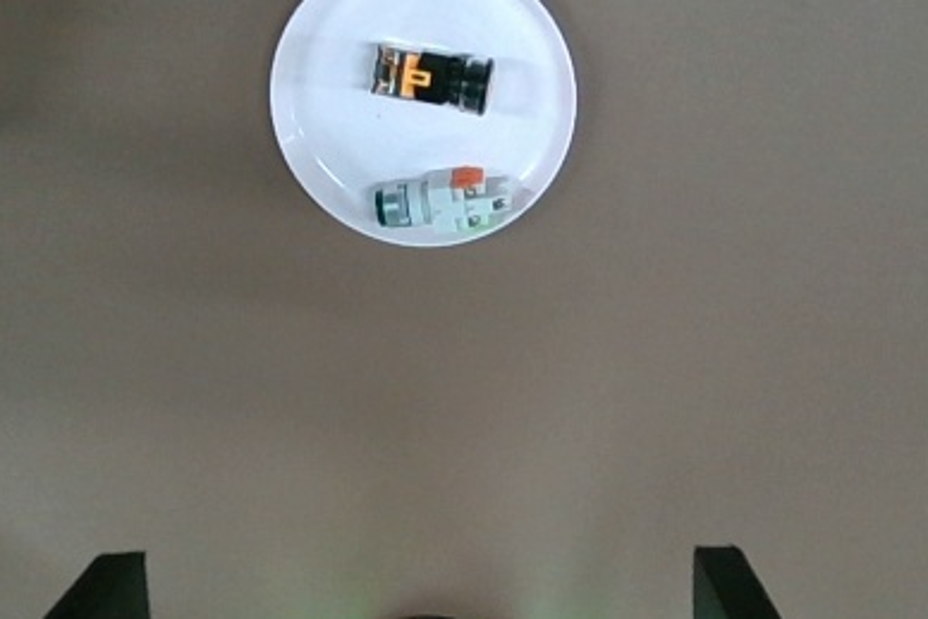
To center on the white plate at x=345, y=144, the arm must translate left.
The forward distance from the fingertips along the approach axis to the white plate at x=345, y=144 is 16.8 in.
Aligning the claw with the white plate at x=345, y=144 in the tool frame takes 2.8 in to the left and 2.6 in up.
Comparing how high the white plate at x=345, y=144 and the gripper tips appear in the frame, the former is higher.
